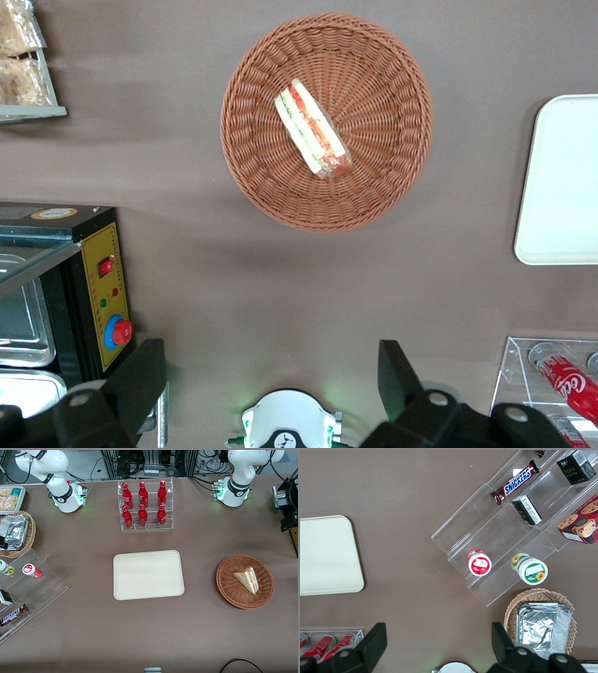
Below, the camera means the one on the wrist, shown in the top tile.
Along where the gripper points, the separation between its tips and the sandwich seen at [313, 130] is thirteen inches.
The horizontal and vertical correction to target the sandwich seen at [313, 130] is one inch to the right and five inches up.
